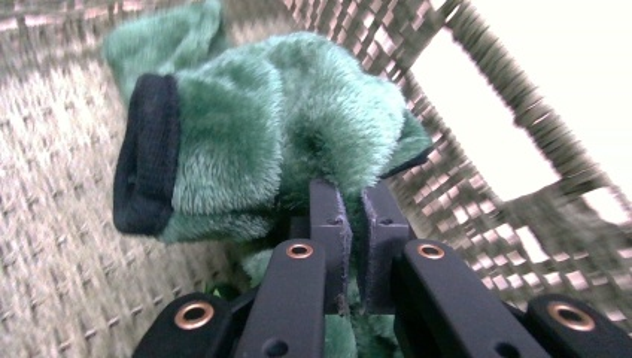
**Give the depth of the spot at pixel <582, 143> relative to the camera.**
approx. 0.112 m

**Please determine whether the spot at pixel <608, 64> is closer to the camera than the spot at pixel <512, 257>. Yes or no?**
no

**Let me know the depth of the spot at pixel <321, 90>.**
approx. 0.102 m

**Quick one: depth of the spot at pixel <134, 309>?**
approx. 0.164 m

